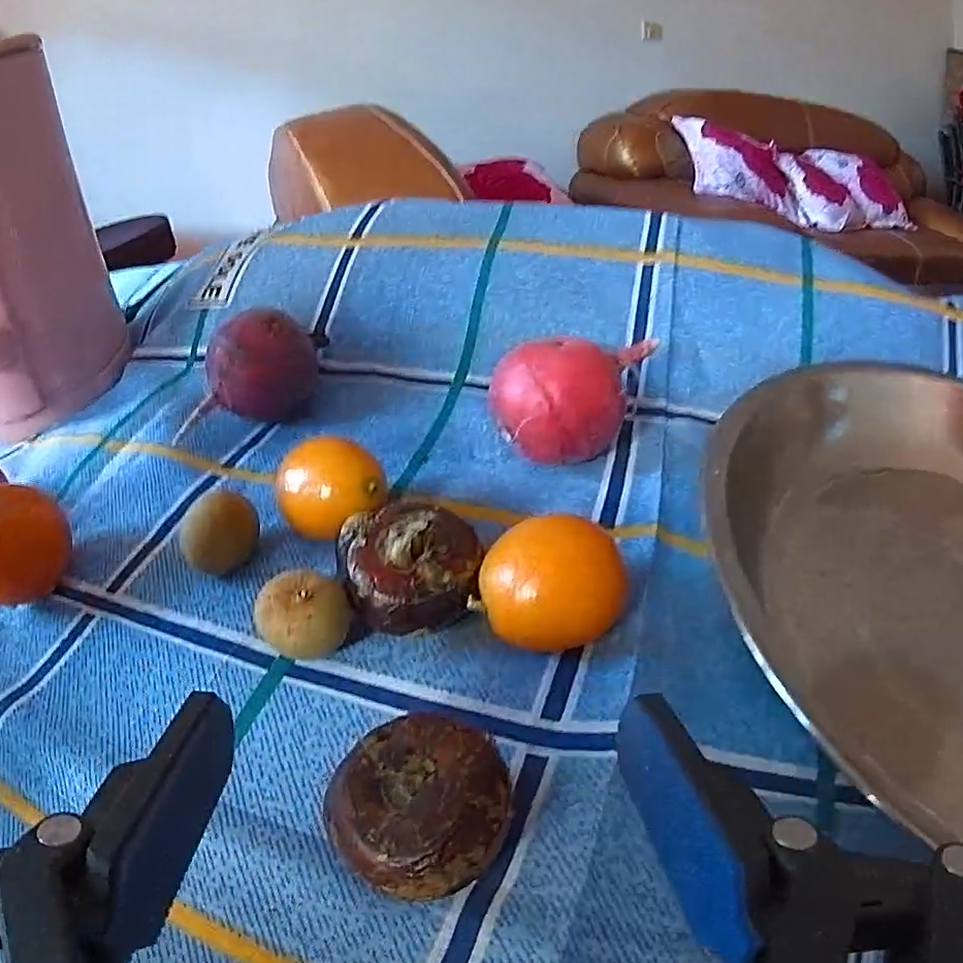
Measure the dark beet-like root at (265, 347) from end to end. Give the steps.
Actual size ≈ 5.1 cm
Edge pixels: (247, 420), (275, 308)
Size in pixels = sqrt((275 - 247)^2 + (420 - 308)^2) = 115 px
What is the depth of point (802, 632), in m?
0.17
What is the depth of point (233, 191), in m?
2.03
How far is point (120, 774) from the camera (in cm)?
8.1
